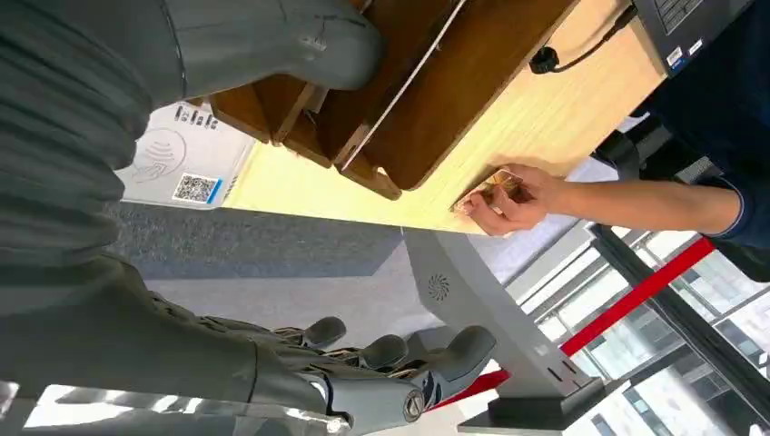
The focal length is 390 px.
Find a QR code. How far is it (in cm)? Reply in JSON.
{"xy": [196, 188], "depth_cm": 25.4}
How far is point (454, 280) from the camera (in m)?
1.312
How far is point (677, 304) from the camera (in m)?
2.682
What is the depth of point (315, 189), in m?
0.353
